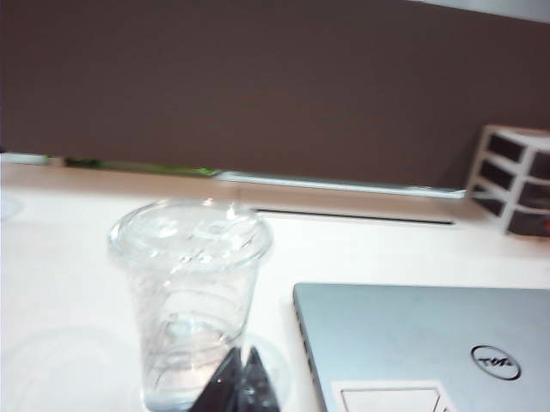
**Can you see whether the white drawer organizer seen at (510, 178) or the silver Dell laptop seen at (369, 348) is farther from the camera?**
The white drawer organizer.

